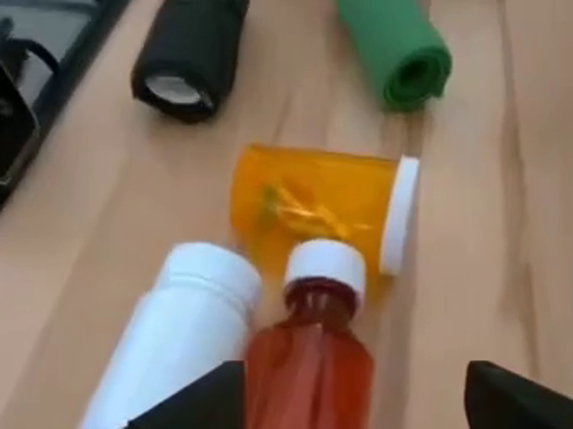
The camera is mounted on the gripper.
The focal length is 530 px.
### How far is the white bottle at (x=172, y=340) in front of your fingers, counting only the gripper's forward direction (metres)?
0.048 m or so.

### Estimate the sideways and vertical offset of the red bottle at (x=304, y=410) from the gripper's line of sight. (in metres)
Approximately 0.010 m to the left and 0.031 m down.

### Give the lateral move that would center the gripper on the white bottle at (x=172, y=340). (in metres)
0.050 m to the left, approximately.

